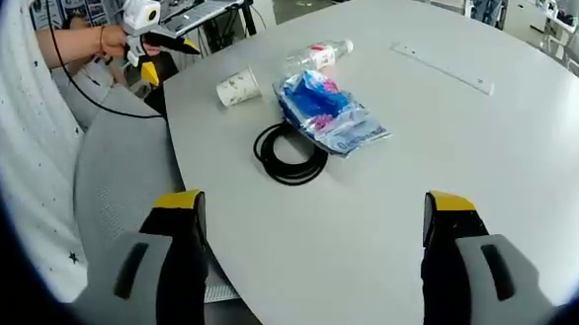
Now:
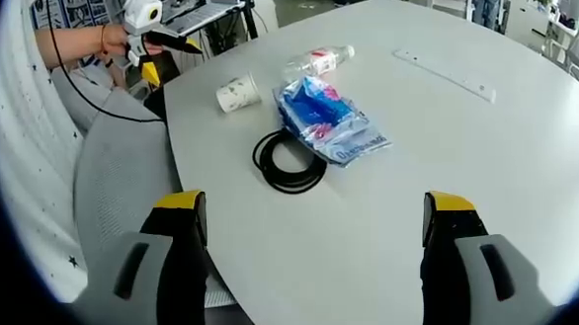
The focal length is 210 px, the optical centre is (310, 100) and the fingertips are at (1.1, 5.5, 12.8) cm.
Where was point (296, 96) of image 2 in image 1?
[297, 89]
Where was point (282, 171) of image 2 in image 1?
[283, 163]
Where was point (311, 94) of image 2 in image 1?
[311, 87]
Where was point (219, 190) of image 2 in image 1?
[221, 184]
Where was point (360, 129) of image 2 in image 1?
[360, 121]
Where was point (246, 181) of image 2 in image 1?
[247, 173]
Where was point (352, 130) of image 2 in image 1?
[352, 121]
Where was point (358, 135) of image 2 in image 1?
[358, 126]
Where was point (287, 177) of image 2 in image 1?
[288, 168]
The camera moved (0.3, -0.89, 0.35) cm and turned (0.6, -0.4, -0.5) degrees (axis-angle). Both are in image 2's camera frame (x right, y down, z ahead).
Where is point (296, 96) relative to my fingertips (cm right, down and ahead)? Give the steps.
In image 1: (297, 89)
Lens distortion: small
Without the rotation = (297, 89) rotated by (-0.6, 0.4, 0.5) degrees = (299, 91)
Shift in y = 91 - 96 = -5 px, too small to triangulate
Depth ~ 35.9 cm
Right of the camera = (x - centre x) * depth / focal length = (296 - 310) * 35.9 / 210 = -2.4 cm
Down from the camera = (y - centre y) * depth / focal length = (96 - 100) * 35.9 / 210 = -0.7 cm
Offset = (right, down, depth) - fingertips = (-2.4, -0.7, 35.9) - (1.1, 5.5, 12.8) = (-3.5, -6.2, 23.1) cm
Between the fingers? no
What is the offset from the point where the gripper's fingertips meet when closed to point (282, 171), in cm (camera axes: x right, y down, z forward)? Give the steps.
In image 1: (283, 163)
Lens distortion: small
Without the rotation = (283, 163) rotated by (-0.6, 0.4, 0.5) degrees = (284, 165)
Shift in y = 165 - 171 = -6 px, too small to triangulate
Depth ~ 28.4 cm
Right of the camera ~ -4.0 cm
Down from the camera ~ 10.1 cm
Offset = (right, down, depth) - fingertips = (-4.0, 10.1, 28.4) - (1.1, 5.5, 12.8) = (-5.1, 4.6, 15.6) cm
Between the fingers? no
